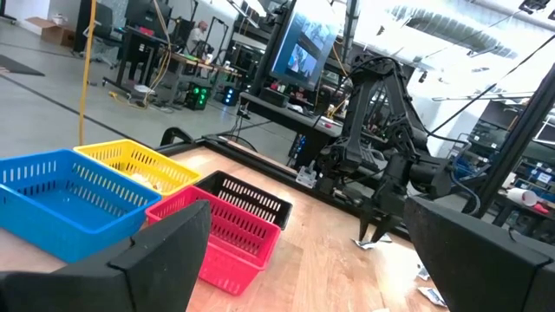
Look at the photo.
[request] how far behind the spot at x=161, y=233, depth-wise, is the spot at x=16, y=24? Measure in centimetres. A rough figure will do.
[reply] 443
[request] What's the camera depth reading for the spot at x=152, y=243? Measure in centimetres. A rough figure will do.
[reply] 7
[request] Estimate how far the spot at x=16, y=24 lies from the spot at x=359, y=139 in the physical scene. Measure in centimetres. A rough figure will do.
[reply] 621
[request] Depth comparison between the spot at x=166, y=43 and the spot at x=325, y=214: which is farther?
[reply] spot at x=166, y=43
